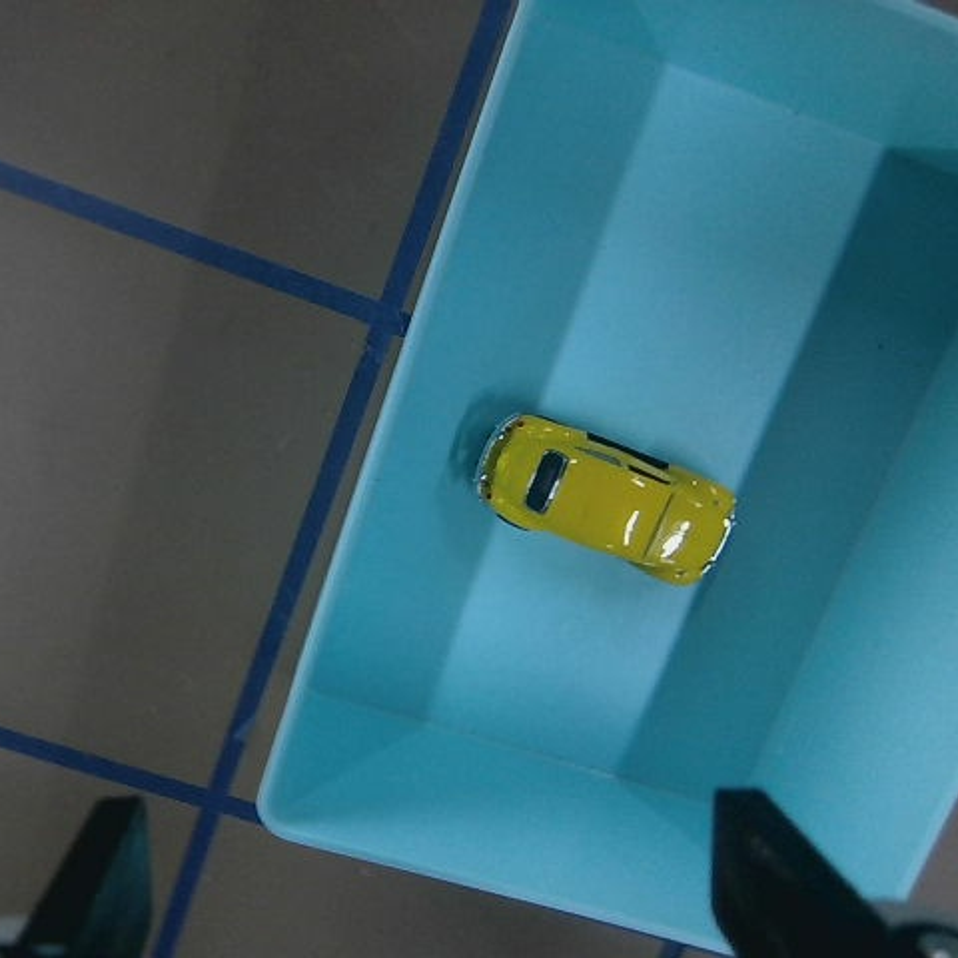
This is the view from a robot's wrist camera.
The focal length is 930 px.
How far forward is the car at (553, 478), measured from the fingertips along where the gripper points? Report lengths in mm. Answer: 214
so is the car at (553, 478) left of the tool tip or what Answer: no
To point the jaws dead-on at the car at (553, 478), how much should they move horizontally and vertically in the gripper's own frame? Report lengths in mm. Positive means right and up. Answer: [66, 35]
